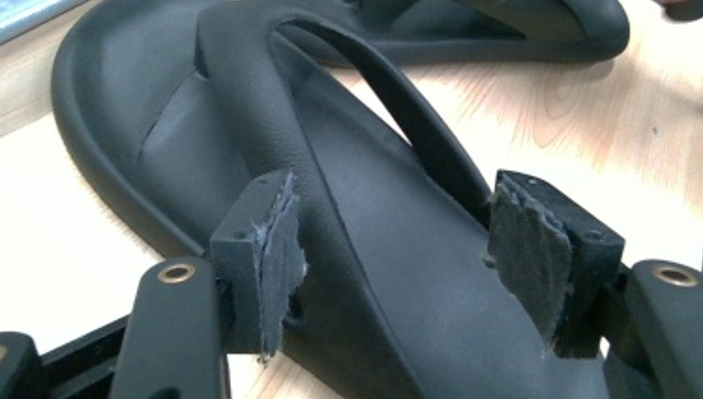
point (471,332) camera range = 16.2 cm.
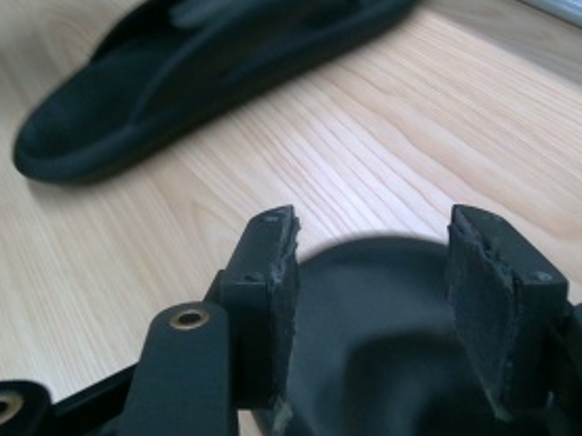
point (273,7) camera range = 25.8 cm.
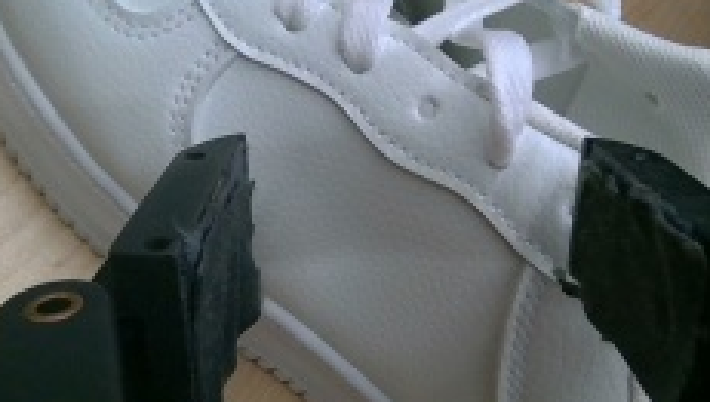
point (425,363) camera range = 14.1 cm.
